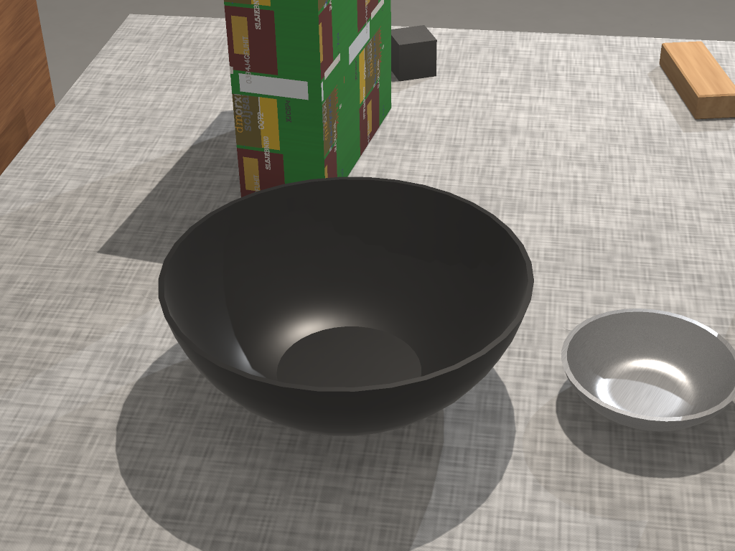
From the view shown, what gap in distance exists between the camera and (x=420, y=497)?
1.916ft

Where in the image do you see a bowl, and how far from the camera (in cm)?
(346, 301), 70.2 cm

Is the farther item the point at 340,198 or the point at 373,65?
the point at 373,65

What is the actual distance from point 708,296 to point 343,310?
0.22m

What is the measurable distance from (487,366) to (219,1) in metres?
2.95

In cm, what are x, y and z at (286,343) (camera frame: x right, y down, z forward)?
(-4.6, 3.9, 67.8)

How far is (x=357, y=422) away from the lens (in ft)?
1.85

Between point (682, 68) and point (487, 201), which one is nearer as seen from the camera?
point (487, 201)

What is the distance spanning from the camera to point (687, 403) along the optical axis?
63.2 cm

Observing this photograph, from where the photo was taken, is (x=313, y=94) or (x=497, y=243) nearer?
(x=497, y=243)

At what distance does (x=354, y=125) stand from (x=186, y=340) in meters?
0.31

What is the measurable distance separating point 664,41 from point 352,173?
1.134 ft

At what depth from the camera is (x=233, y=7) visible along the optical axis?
0.74m

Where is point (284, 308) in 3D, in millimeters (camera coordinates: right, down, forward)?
(-48, 19, 692)

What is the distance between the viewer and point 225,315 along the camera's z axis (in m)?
0.67

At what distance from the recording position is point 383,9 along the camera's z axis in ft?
2.83

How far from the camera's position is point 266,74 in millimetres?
759

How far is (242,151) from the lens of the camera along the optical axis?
2.619 ft
